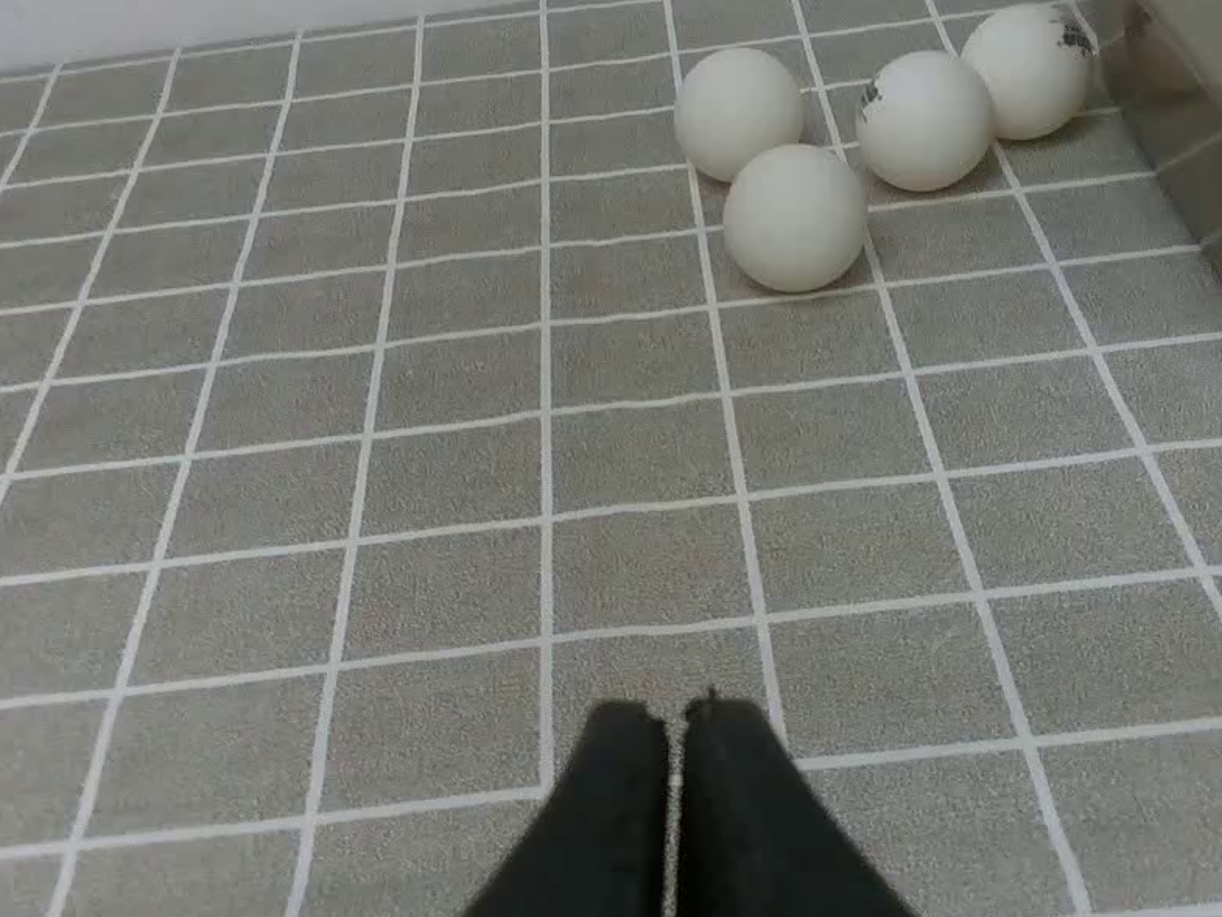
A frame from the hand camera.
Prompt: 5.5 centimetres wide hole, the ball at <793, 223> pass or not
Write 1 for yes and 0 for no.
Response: 1

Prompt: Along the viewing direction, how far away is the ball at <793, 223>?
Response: 14.9 inches

